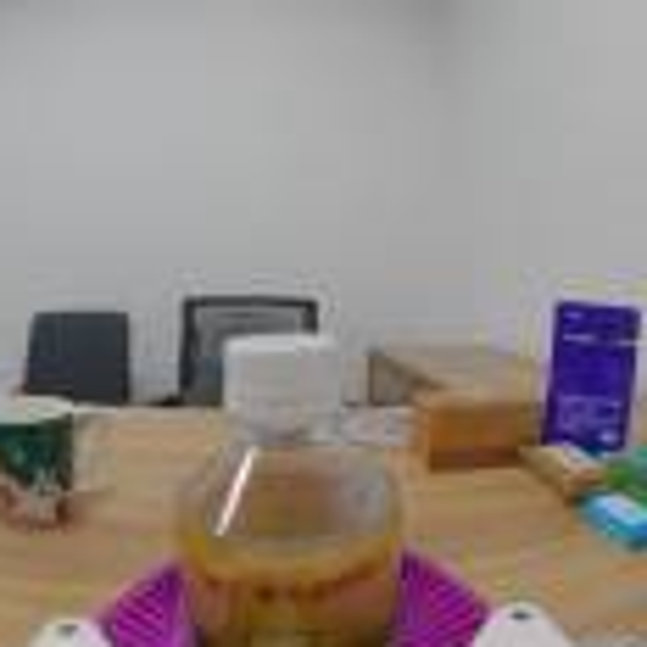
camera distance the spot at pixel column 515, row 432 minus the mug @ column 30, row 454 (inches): 8.5
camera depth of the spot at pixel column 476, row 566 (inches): 12.4
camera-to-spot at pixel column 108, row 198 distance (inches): 64.1
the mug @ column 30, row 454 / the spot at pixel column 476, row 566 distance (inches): 13.5
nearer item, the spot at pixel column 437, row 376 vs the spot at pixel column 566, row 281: spot at pixel column 437, row 376
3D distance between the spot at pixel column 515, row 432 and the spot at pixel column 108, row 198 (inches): 63.3
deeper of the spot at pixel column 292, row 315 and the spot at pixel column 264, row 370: spot at pixel column 292, row 315
